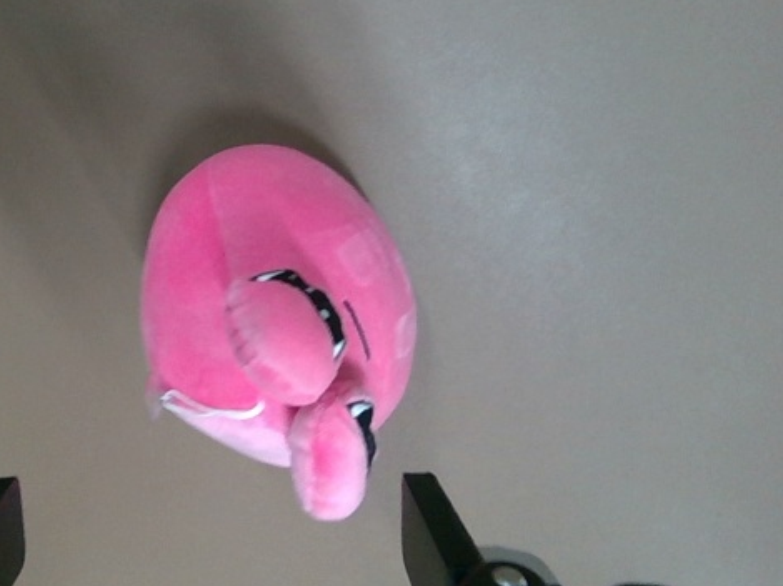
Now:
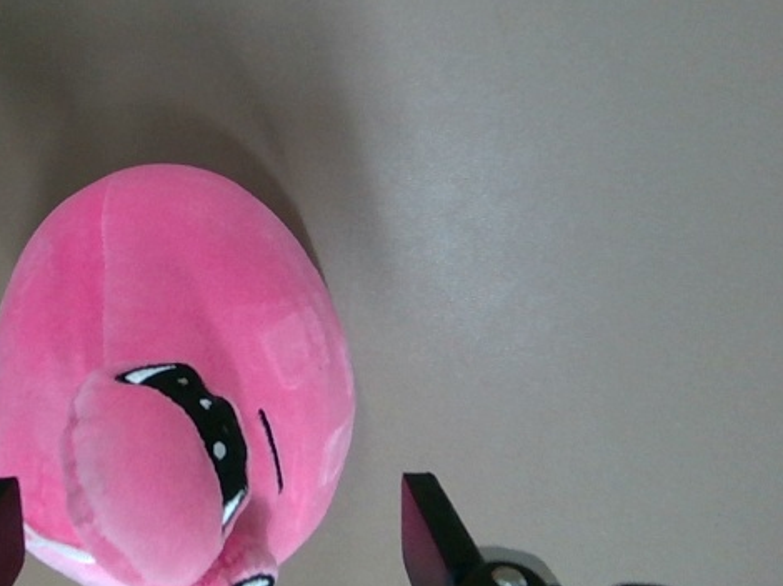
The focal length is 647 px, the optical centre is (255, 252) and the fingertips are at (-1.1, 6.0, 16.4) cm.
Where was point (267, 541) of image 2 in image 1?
[364, 385]
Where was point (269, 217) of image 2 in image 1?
[326, 170]
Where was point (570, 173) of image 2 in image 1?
[557, 99]
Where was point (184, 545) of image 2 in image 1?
[314, 362]
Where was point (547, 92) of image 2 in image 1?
[528, 39]
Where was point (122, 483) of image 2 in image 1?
[271, 332]
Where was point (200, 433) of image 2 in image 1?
[311, 303]
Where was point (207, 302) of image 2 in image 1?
[295, 232]
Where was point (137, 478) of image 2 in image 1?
[279, 328]
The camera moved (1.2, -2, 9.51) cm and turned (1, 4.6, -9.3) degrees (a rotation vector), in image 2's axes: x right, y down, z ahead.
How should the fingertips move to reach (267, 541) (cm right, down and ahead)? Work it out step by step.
Match in image 1: (364, 385)
Lens distortion: small
Without the rotation = (364, 385) rotated by (-1, -4.6, 9.3) degrees = (288, 407)
Parallax in y = 407 - 541 = -134 px
Pixels from centre = 407 - 252 = 155 px
Depth = (focal length * move down - pixels from centre * move ahead) / parallax = (647 * (-2) - 155 * 9.51) / (-134) = (-1294 - 1474.05) / (-134) = -2768.05 / (-134) = 20.7 cm
Right of the camera = (x - centre x) * depth / focal length = (267 - 255) * 20.7 / 647 = 0.4 cm
Down from the camera = (y - centre y) * depth / focal length = (541 - 252) * 20.7 / 647 = 9.2 cm
From the fingertips = (right, down, depth) - fingertips = (0.4, 9.2, 20.7) - (-1.1, 6.0, 16.4) = (1.5, 3.2, 4.3) cm
If I closed now, would that point be between the fingertips? no
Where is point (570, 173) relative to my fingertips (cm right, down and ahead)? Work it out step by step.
Match in image 1: (557, 99)
Lens distortion: small
Without the rotation = (557, 99) rotated by (-1, -4.6, 9.3) degrees = (514, 161)
Parallax in x = 514 - 570 = -56 px
Pixels from centre = 514 - 255 = 259 px
Depth = (focal length * move right - pixels from centre * move ahead) / parallax = (647 * 1.2 - 259 * 9.51) / (-56) = (776.4 - 2463.09) / (-56) = -1686.69 / (-56) = 30.1 cm
Right of the camera = (x - centre x) * depth / focal length = (570 - 255) * 30.1 / 647 = 14.7 cm
Down from the camera = (y - centre y) * depth / focal length = (173 - 252) * 30.1 / 647 = -3.7 cm
From the fingertips = (right, down, depth) - fingertips = (14.7, -3.7, 30.1) - (-1.1, 6.0, 16.4) = (15.8, -9.7, 13.7) cm
If I closed now, would that point be between the fingertips? no
